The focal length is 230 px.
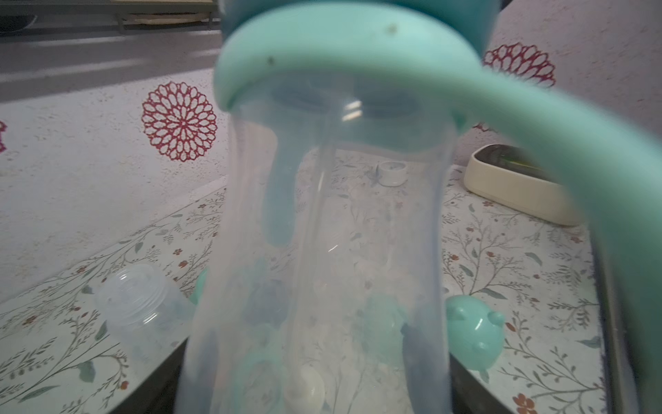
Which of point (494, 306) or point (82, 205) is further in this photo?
point (82, 205)

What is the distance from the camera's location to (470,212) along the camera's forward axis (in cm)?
45.2

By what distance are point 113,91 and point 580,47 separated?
875 millimetres

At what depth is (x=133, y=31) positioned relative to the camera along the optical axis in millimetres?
398

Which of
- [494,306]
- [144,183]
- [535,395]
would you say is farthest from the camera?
[144,183]

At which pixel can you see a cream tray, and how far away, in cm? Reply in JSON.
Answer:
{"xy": [515, 186], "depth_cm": 42.8}

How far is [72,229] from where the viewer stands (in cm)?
45.6

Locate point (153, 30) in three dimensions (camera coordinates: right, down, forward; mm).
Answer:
(-290, -293, 416)

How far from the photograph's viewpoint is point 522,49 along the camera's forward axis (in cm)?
46.4

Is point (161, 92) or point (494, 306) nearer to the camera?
point (494, 306)

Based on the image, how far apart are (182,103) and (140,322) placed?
0.498 meters

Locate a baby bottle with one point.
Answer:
(333,232)

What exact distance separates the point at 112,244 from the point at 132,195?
10.7 centimetres

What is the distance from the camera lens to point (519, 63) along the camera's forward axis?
47.6 cm

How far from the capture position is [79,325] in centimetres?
33.7

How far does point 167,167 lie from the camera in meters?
0.559

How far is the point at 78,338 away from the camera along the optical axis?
0.322 metres

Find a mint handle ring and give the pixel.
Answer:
[340, 54]

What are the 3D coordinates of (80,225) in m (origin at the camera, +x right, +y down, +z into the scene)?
(-0.470, 0.039, 0.464)

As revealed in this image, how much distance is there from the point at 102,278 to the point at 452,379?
1.772 ft
